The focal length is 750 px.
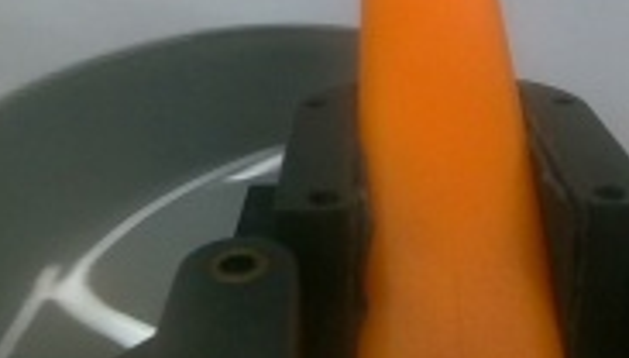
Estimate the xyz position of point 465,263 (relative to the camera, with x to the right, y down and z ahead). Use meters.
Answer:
(0.016, 0.009, 0.081)

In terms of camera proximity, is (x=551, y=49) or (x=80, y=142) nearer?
(x=80, y=142)

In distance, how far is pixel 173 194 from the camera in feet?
0.650

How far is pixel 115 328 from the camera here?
0.180m

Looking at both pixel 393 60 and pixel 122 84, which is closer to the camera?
pixel 393 60

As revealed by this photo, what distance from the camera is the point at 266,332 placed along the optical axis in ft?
0.206

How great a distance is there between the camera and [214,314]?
65 millimetres

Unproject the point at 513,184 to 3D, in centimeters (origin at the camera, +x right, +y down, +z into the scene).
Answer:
(2.4, 0.1, 8.7)

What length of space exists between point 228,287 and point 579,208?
0.035 meters

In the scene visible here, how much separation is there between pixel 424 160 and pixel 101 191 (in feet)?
0.397

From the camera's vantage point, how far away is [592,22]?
217 millimetres

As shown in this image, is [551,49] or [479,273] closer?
[479,273]

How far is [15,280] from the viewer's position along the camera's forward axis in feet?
0.604

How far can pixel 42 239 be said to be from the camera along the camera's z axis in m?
0.186

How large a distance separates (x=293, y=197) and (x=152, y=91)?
0.119 metres

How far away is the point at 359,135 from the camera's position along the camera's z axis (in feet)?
0.318

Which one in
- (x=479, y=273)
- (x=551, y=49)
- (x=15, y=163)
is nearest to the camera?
(x=479, y=273)

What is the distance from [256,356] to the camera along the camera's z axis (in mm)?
60

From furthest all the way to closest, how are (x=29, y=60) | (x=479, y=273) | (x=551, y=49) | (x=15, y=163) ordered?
(x=29, y=60)
(x=551, y=49)
(x=15, y=163)
(x=479, y=273)

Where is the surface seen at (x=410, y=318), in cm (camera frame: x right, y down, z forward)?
(1.0, 1.4, 7.8)

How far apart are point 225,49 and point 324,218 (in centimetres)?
11.9

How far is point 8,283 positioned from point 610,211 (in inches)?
5.93

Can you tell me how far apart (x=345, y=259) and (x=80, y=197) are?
0.416 ft
